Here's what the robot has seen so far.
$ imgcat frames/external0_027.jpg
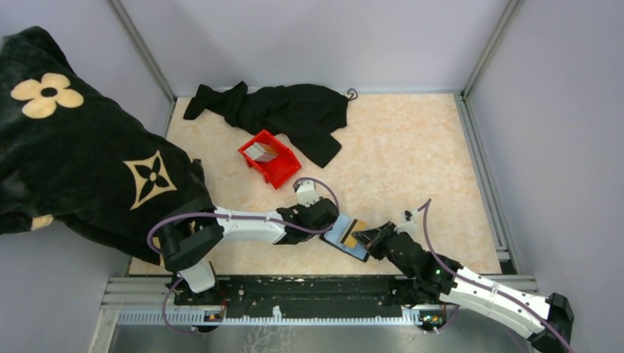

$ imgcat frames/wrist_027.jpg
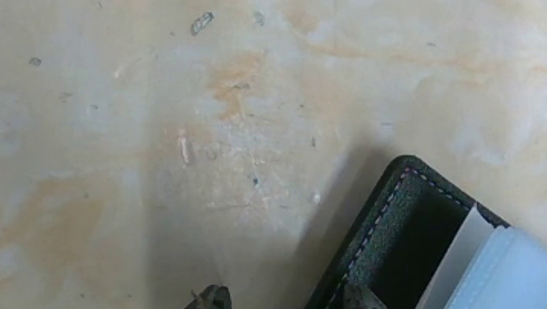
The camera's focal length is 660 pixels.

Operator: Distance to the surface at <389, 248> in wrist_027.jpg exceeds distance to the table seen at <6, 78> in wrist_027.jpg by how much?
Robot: 0.022 m
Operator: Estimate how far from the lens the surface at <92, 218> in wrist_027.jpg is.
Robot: 0.139 m
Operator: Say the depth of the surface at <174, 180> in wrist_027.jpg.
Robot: 0.145 m
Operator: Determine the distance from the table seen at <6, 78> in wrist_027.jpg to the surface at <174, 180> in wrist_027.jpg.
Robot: 0.039 m
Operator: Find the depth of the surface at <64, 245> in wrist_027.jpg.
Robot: 0.138 m
